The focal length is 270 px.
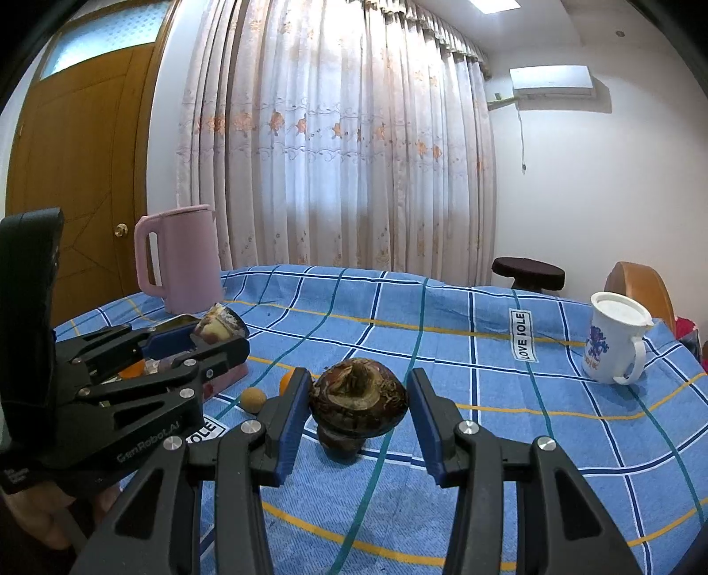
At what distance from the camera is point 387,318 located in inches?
16.61

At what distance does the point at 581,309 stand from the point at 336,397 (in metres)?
0.429

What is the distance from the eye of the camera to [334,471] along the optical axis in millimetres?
177

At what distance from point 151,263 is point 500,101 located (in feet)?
9.788

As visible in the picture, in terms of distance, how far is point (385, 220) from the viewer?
4.791 ft

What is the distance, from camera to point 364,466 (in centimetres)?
18.1

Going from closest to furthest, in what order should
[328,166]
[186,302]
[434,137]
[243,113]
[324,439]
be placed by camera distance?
1. [324,439]
2. [186,302]
3. [243,113]
4. [328,166]
5. [434,137]

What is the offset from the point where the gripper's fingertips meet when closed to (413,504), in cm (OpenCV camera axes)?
(3.7, 10.0, 1.7)

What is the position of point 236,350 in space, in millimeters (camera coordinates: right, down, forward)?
(-73, 28, 152)

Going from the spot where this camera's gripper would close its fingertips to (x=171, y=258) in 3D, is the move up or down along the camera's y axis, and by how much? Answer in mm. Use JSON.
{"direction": "up", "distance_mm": 127}

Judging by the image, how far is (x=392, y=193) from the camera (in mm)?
1487

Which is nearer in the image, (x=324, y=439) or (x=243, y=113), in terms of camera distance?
(x=324, y=439)

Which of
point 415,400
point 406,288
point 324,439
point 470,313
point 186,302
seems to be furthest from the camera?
point 186,302

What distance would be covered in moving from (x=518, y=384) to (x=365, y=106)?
1559mm

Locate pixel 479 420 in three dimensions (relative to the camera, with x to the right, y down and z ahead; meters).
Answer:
(0.113, 0.107, 0.217)

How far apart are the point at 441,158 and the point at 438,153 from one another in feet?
0.170

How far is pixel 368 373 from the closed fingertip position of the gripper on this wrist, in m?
0.021

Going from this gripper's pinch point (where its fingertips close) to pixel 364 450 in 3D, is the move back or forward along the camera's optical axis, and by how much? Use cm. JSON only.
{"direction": "forward", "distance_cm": 6.8}

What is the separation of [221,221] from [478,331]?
1.049 metres

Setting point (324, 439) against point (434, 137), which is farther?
point (434, 137)

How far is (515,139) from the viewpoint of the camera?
1.836m

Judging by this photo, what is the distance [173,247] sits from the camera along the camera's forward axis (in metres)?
0.435

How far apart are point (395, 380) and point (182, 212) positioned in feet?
1.670

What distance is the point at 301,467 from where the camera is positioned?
0.585ft

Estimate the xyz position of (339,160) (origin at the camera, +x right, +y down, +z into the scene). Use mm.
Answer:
(-88, -734, 1250)

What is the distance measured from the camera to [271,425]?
7.8cm

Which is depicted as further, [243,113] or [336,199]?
[336,199]
